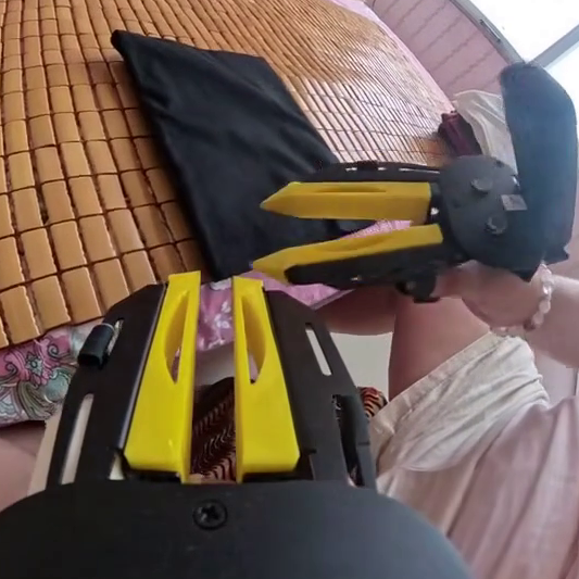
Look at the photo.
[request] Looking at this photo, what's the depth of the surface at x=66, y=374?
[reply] 20.5 centimetres.
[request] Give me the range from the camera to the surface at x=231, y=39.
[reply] 44.4 centimetres.
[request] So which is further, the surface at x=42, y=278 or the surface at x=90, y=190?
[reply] The surface at x=90, y=190.
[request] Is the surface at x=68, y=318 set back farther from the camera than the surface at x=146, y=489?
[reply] Yes.
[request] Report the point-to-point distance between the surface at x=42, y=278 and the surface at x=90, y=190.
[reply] 9.5 centimetres.
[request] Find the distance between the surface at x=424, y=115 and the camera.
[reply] 85.8 centimetres.
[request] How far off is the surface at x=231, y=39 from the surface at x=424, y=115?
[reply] 68.5 centimetres.
